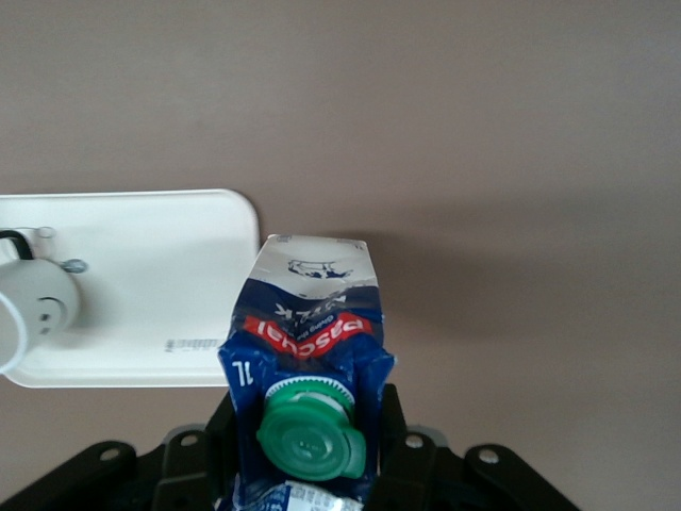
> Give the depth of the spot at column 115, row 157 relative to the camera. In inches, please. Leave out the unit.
16.0
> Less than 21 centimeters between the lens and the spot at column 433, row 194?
nope
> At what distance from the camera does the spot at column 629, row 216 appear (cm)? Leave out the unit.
41.0
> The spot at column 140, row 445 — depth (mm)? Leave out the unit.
498
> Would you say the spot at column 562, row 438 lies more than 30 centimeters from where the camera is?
yep
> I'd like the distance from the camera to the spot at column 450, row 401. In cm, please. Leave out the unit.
47.2
